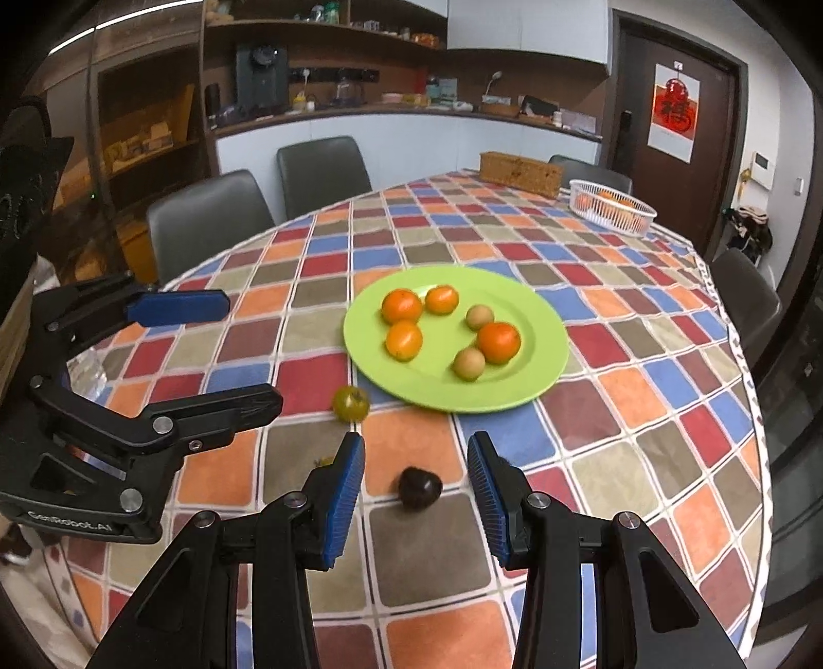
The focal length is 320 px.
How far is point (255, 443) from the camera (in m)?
0.22
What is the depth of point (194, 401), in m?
0.09
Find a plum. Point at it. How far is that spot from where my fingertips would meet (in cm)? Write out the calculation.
Where the fingertips would meet: pixel (419, 442), depth ≈ 12.9 cm
Plum: pixel (419, 488), depth ≈ 17.9 cm
Forward = object depth - fingertip depth = 17.9 - 12.9 = 5.0 cm
Right of the fingertips ≈ 0.1 cm
Down from the fingertips ≈ 4.4 cm
Distance = sqrt(forward^2 + right^2 + down^2) = sqrt(5.0^2 + 0.1^2 + 4.4^2) = 6.7 cm
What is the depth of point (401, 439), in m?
0.23
